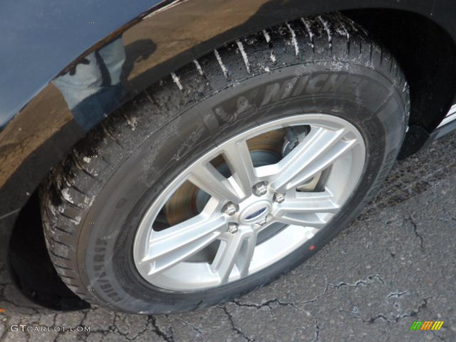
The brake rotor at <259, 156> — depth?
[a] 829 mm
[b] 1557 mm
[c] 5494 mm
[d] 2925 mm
[b]
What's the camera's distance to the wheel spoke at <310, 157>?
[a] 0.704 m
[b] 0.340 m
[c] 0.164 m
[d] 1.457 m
[d]
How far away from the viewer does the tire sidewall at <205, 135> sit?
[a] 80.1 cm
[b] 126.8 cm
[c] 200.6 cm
[b]
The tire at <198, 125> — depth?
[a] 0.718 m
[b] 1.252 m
[b]
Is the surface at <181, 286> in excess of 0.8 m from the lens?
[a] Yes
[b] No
[a]
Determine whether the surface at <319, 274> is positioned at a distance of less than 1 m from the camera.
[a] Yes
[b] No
[b]
